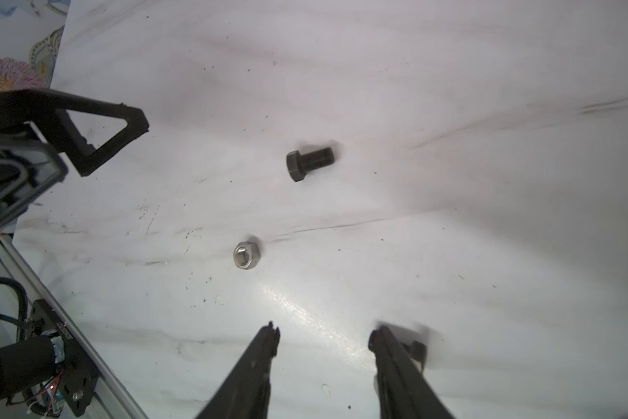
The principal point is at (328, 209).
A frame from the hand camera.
Question: Measured from the gripper fingertips, where does the silver nut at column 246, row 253 sit? Use mm and the camera axes x right, y down, z forward, and give x, y, z.
Answer: [-75, -3, 147]

Question: Quick one: the black bolt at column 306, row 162 relative to the gripper fingertips, in mm, axes x right, y down, z forward?
Answer: [-13, -84, 117]

